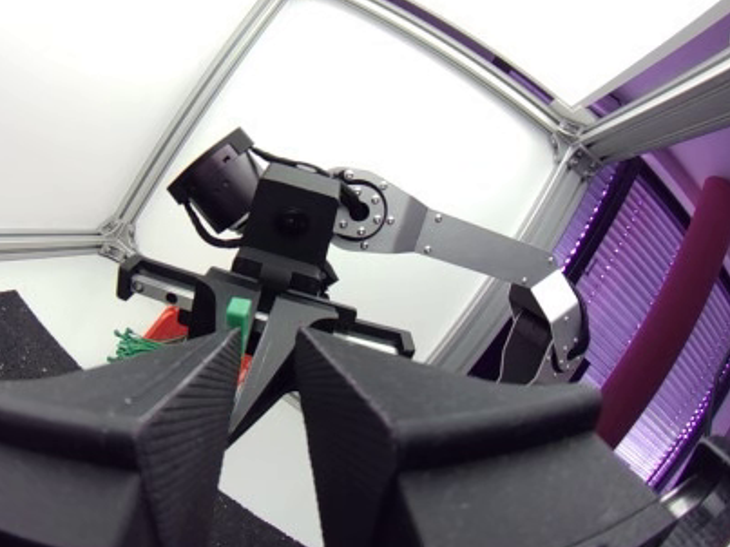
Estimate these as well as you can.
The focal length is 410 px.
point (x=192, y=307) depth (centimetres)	18.5
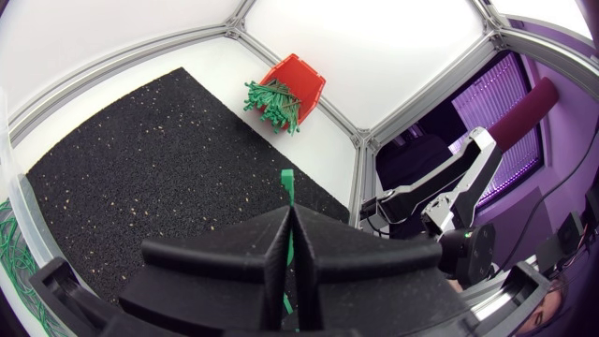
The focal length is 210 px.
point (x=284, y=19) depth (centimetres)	66.8
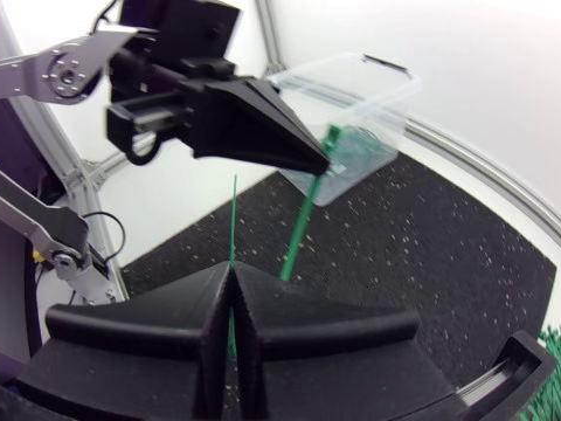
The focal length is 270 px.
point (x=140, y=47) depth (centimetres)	15.5
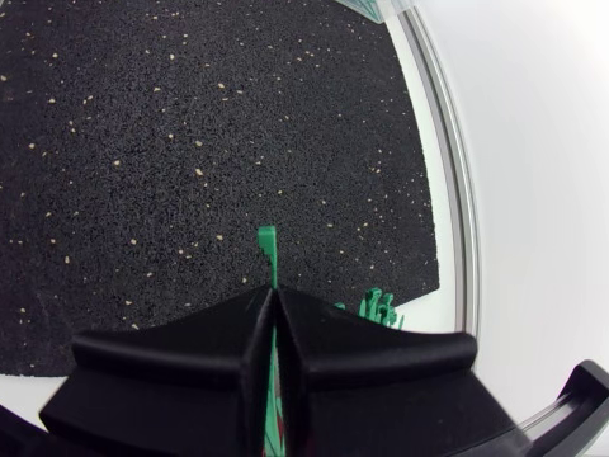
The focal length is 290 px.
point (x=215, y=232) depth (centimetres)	23.6
